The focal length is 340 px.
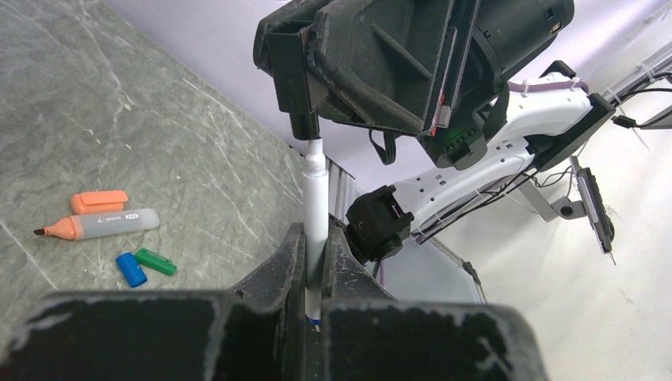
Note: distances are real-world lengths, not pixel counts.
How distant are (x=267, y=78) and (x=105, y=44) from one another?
0.891 ft

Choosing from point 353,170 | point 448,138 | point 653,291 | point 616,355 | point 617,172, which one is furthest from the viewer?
point 616,355

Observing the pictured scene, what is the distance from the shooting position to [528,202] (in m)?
0.790

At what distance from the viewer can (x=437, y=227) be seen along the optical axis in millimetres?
776

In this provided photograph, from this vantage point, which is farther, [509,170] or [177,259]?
[509,170]

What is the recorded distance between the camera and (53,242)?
29.4 centimetres

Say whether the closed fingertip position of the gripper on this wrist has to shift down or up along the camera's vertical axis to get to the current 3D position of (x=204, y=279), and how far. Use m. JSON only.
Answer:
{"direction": "down", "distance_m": 0.077}

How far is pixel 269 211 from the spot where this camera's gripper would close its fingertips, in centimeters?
38.5

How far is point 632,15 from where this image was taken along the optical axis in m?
0.626

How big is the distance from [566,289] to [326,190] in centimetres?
151.6

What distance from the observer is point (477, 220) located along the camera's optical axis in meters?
1.103

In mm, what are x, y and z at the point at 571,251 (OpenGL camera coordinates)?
(827, -204, -1184)

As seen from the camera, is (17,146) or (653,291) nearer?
(17,146)

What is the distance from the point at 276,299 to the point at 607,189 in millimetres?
1287

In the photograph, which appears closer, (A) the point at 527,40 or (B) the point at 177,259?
(A) the point at 527,40

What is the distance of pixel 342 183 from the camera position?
2.460 ft

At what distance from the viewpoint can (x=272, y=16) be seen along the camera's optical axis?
0.098m

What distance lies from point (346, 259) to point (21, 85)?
456 millimetres

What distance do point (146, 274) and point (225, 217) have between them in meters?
0.135

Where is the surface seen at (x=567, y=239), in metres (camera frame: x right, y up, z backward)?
(0.790, -0.158, -1.154)

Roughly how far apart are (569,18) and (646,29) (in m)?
0.633

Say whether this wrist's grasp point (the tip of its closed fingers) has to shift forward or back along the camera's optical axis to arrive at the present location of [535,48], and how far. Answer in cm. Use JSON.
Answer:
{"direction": "forward", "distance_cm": 7.8}

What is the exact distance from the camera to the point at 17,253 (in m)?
0.272

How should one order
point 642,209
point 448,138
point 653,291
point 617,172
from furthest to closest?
1. point 653,291
2. point 642,209
3. point 617,172
4. point 448,138

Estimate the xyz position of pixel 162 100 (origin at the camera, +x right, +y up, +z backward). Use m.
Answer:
(-0.261, 0.139, -0.512)

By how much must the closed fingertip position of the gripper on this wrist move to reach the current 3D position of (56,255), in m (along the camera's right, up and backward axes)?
(-0.233, -0.036, -0.141)

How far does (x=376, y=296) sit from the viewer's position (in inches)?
2.94
